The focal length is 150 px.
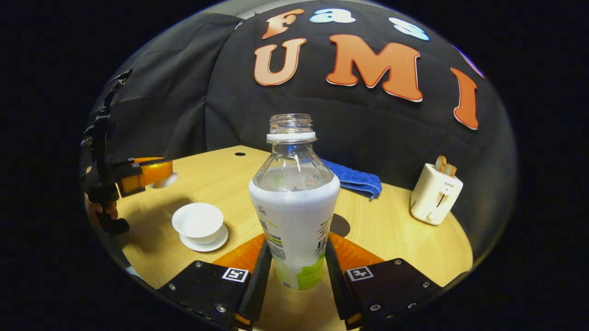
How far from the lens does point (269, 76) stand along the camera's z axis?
1.755ft

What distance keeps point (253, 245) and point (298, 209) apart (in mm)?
70

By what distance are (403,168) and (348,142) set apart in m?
0.247

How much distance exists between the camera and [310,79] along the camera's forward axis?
1.552 ft

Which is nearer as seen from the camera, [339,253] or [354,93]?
[339,253]

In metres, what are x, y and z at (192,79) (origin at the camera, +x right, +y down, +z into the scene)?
(-0.601, -0.594, 0.537)

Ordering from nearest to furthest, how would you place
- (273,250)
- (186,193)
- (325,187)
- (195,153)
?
(325,187), (273,250), (186,193), (195,153)

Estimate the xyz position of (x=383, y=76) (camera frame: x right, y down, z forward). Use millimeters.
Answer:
(299, -365, 344)

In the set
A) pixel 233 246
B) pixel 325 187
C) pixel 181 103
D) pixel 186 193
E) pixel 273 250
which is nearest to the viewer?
pixel 325 187

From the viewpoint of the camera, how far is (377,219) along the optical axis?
31.9 centimetres

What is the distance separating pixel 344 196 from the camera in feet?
1.369

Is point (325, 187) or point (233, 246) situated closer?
point (325, 187)

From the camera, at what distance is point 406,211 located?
13.76 inches

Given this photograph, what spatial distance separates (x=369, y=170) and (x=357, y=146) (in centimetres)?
11.7

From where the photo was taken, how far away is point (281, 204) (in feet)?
0.219

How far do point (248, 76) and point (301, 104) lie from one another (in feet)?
1.113

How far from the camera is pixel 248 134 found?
71.4 cm

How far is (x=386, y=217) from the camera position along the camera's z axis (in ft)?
1.062

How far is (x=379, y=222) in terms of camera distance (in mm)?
305

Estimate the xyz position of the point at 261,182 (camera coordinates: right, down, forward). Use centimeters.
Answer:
(-1.8, 0.8, 7.6)

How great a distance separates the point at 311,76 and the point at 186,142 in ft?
2.671

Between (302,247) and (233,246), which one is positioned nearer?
(302,247)

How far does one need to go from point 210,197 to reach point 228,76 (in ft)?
2.387
